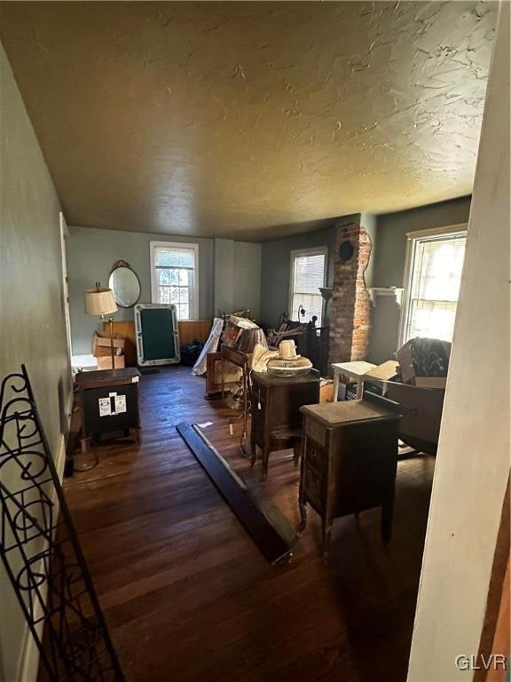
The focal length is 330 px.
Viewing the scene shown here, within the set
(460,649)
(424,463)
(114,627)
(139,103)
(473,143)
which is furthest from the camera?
(424,463)

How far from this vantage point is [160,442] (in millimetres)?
3104

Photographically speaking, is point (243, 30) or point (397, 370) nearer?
point (243, 30)

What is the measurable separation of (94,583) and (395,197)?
3919 mm

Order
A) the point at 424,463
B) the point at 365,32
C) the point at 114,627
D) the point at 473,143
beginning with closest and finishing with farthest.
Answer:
the point at 365,32
the point at 114,627
the point at 473,143
the point at 424,463

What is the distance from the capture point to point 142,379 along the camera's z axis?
5164 millimetres

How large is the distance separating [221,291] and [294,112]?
501 centimetres

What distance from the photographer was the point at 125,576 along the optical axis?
65.3 inches

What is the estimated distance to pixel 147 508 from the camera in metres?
2.18

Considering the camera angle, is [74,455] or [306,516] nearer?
[306,516]

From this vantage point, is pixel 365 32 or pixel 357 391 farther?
pixel 357 391

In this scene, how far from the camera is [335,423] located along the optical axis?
5.57 feet

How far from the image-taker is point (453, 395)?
2.23ft

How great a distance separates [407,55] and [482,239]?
1.21 metres

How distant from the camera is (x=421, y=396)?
7.36 ft

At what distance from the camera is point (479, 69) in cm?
140

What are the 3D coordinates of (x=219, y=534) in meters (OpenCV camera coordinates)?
(-0.22, 1.16, 1.96)

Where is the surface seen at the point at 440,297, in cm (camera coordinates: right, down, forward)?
(205, -49, 361)

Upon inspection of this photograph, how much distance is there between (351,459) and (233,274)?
5.51 meters

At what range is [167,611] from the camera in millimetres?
1489

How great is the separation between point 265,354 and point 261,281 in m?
3.81

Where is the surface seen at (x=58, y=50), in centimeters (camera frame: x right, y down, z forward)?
(-80, -118, 133)

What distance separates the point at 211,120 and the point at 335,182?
1.43 meters
